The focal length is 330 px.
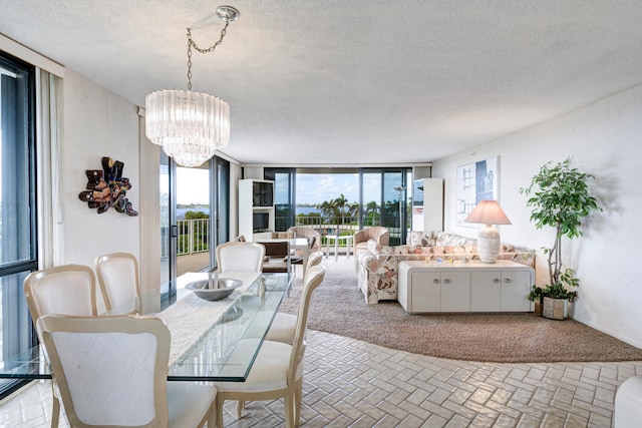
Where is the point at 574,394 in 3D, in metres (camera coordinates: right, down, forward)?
(1.75, 1.24, 2.26)

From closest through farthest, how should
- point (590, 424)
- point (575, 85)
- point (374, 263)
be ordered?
point (590, 424), point (575, 85), point (374, 263)

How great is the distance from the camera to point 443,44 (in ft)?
7.10

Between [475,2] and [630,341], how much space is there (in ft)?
10.9

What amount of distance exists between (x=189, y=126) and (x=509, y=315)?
3952 mm

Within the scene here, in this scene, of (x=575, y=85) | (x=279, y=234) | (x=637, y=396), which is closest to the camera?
(x=637, y=396)

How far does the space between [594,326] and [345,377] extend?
110 inches

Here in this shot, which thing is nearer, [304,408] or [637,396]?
[637,396]

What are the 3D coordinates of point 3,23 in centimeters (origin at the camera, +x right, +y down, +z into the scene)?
(-189, -113, 195)

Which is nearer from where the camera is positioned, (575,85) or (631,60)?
(631,60)

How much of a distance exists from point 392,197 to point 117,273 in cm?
679

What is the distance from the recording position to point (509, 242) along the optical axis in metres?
4.83

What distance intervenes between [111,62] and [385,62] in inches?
81.4

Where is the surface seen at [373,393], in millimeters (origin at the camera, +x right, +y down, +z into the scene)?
(369, 1257, 2297)

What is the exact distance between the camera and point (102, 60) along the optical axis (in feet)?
8.05

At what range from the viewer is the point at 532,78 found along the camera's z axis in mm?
2730

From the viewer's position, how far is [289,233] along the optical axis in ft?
22.0

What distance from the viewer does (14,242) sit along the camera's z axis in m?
2.32

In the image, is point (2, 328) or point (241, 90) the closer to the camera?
point (2, 328)

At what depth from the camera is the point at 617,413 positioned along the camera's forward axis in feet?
3.71

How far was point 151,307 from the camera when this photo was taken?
2062 millimetres

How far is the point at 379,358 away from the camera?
2820 millimetres

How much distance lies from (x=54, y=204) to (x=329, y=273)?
4.45m
